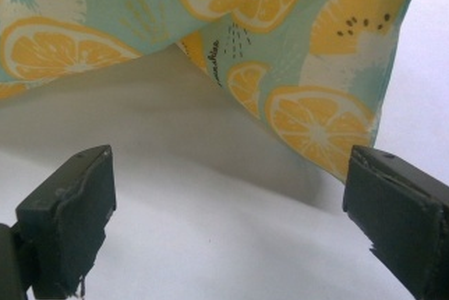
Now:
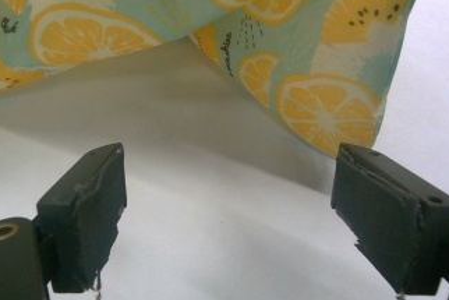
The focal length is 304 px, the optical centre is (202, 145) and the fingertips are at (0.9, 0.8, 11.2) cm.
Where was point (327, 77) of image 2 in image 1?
[317, 90]
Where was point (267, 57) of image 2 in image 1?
[254, 67]
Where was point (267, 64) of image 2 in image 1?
[255, 75]
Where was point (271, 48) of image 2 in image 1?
[259, 57]
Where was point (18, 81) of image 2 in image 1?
out of view
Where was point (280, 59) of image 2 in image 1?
[269, 69]
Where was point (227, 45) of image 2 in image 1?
[215, 54]
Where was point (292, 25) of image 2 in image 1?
[280, 34]
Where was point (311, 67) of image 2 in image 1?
[300, 79]
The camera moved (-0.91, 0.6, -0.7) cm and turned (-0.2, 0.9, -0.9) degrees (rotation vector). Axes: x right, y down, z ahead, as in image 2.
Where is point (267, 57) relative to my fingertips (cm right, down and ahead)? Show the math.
In image 1: (254, 67)
Lens distortion: small
Without the rotation = (254, 67) rotated by (0.2, -0.9, 0.9) degrees = (250, 67)
Shift in x = 250 - 267 = -17 px
Pixels from centre = 250 - 202 = 48 px
Depth = (focal length × move right - pixels from centre × move ahead) / shift = (304 × (-0.91) - 48 × (-0.7)) / (-17) = (-276.64 - (-33.6)) / (-17) = -243.04 / (-17) = 14.3 cm
Right of the camera = (x - centre x) × depth / focal length = (267 - 202) × 14.3 / 304 = 3.1 cm
Down from the camera = (y - centre y) × depth / focal length = (57 - 145) × 14.3 / 304 = -4.1 cm
From the fingertips = (right, down, depth) - fingertips = (3.1, -4.1, 14.3) - (0.9, 0.8, 11.2) = (2.2, -4.9, 3.1) cm
Between the fingers? no
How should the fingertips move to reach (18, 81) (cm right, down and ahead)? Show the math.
In image 1: out of view, so can't triangulate
Estimated depth ≈ 15.3 cm
Right of the camera = (x - centre x) × depth / focal length = (18 - 202) × 15.3 / 304 = -9.3 cm
Down from the camera = (y - centre y) × depth / focal length = (81 - 145) × 15.3 / 304 = -3.2 cm
From the fingertips = (right, down, depth) - fingertips = (-9.3, -3.2, 15.3) - (0.9, 0.8, 11.2) = (-10.2, -4.0, 4.1) cm
Between the fingers? no
